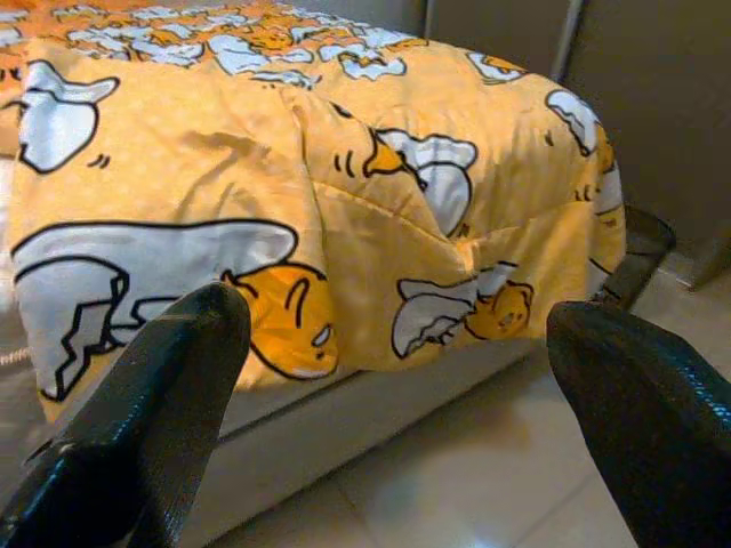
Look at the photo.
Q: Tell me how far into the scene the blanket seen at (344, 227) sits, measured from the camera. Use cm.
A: 51.9cm
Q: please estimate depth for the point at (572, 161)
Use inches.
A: 28.1in
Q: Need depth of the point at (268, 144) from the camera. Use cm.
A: 48.7cm
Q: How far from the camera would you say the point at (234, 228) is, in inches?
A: 18.2in
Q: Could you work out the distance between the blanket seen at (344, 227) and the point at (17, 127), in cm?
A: 35.0cm
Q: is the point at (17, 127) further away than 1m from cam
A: no
